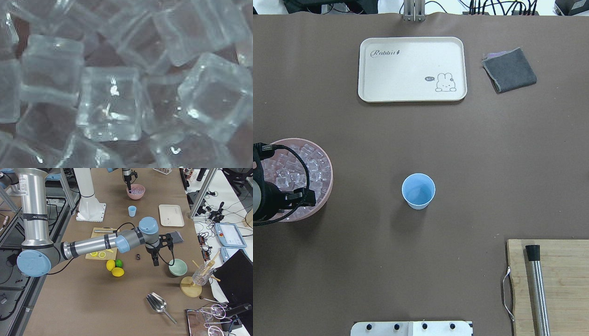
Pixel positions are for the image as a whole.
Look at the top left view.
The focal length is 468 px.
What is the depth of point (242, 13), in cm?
18.3
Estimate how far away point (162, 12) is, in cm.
18.5
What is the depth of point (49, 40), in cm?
18.3
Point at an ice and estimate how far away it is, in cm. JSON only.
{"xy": [66, 81], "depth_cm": 18.2}
